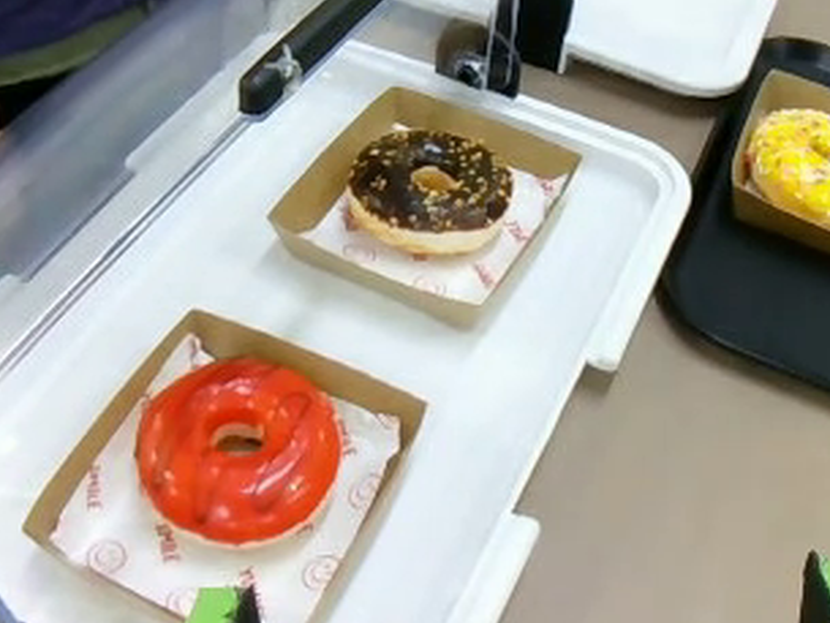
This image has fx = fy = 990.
**If this photo were printed on thin paper and viewed through the back against a light, would the yellow donut located at [817, 167] appear to the right or left of the red donut located at [235, 439]? Return JSON.**
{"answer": "left"}

**Sweeping your eyes across this photo in one direction, from which side, left or right, should you start so that the red donut located at [235, 439] is seen before the yellow donut located at [817, 167]? Return JSON.**
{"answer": "left"}

**A scan reads the image's pixels row by row starting from the top. Which does it reach first, the yellow donut located at [817, 167] or the red donut located at [235, 439]? Return JSON.**
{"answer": "the yellow donut"}

